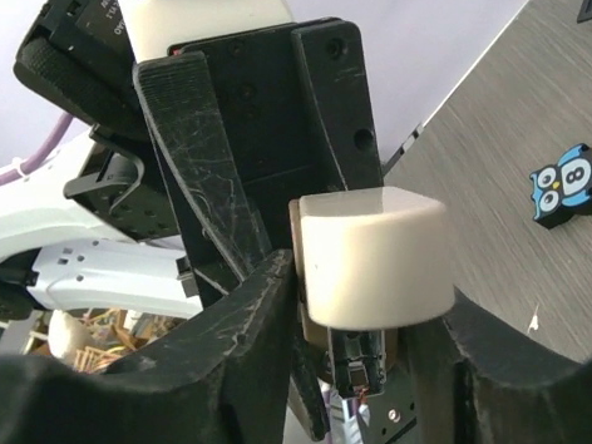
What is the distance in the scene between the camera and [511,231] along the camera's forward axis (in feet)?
1.482

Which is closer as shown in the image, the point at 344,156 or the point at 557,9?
the point at 344,156

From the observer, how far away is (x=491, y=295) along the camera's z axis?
44.3 centimetres

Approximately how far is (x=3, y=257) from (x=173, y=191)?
12.78 inches

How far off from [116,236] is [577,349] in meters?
0.317

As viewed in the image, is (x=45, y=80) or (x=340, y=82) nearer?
(x=340, y=82)

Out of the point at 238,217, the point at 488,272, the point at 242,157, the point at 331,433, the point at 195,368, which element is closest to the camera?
the point at 195,368

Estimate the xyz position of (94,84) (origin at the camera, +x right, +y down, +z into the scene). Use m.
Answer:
(-0.092, -0.064, 0.261)

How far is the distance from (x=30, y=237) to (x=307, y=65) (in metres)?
0.309

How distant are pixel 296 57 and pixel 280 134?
27 mm

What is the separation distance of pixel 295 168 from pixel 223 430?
0.132 meters

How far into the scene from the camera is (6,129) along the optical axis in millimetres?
674

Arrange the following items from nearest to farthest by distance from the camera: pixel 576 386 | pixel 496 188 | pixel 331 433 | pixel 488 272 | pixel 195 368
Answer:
pixel 576 386 → pixel 195 368 → pixel 488 272 → pixel 496 188 → pixel 331 433

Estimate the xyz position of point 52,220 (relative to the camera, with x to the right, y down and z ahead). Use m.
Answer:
(-0.159, -0.002, 0.380)

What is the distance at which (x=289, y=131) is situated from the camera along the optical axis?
193mm

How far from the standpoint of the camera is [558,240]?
401 millimetres

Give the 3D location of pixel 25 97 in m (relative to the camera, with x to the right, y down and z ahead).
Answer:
(-0.304, -0.143, 0.649)

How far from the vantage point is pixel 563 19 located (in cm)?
49.7

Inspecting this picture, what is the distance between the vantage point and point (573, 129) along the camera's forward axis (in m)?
0.432

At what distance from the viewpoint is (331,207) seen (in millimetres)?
120

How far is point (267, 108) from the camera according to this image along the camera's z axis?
0.621 feet

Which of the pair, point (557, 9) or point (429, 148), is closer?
point (557, 9)

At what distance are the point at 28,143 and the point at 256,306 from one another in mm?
671
